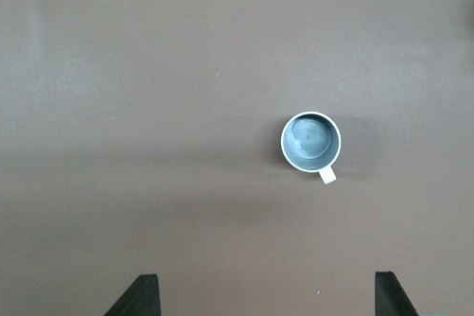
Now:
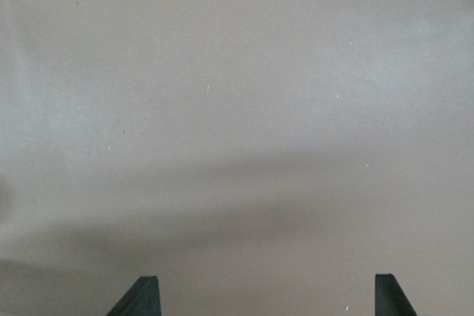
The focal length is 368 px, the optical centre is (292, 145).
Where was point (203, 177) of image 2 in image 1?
[201, 157]
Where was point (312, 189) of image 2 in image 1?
[301, 181]
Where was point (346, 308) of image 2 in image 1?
[317, 293]
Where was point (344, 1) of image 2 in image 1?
[353, 15]
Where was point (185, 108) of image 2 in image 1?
[193, 91]
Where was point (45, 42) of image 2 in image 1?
[63, 7]
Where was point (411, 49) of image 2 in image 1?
[406, 67]
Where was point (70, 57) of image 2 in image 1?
[86, 26]
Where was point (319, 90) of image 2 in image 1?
[319, 92]
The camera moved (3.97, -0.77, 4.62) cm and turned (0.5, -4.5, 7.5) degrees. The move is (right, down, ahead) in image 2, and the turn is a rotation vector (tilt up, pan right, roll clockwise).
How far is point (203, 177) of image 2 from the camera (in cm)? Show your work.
In image 1: (201, 157)
Lens distortion: small
Without the rotation = (201, 157) rotated by (-0.5, 4.5, -7.5) degrees = (234, 170)
Disparity in x = 234 - 203 = 31 px
Pixels from centre = 234 - 292 = -58 px
Depth = (focal length × move right - pixels from centre × move ahead) / disparity = (368 × 3.97 - (-58) × 4.62) / 31 = (1460.96 - (-267.96)) / 31 = 1728.92 / 31 = 55.8 cm
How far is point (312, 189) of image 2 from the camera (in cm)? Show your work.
In image 1: (301, 181)
Lens distortion: small
Without the rotation = (301, 181) rotated by (-0.5, 4.5, -7.5) degrees = (335, 181)
Disparity in x = 335 - 312 = 23 px
Pixels from centre = 335 - 292 = 43 px
Depth = (focal length × move right - pixels from centre × move ahead) / disparity = (368 × 3.97 - 43 × 4.62) / 23 = (1460.96 - 198.66) / 23 = 1262.3 / 23 = 54.9 cm
